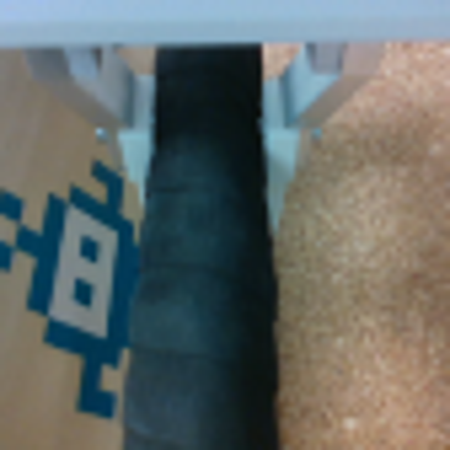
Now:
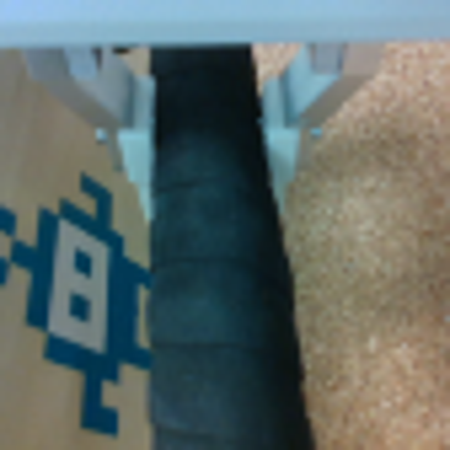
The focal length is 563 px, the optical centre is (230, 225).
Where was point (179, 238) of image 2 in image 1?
moved
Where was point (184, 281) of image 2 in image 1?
moved
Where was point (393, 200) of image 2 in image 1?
out of view
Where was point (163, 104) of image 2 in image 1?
moved
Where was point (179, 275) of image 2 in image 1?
moved
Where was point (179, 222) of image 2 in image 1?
moved
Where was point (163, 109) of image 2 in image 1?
moved
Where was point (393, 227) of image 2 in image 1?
out of view
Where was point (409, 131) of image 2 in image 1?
out of view
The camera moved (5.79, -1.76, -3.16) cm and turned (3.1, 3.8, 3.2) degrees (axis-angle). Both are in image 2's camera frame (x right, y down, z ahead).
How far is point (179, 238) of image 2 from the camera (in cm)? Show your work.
Match in image 1: it moved, so can't triangulate
Estimated depth ≈ 13.0 cm
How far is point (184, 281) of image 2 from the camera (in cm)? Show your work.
Match in image 1: it moved, so can't triangulate
Estimated depth ≈ 12.4 cm
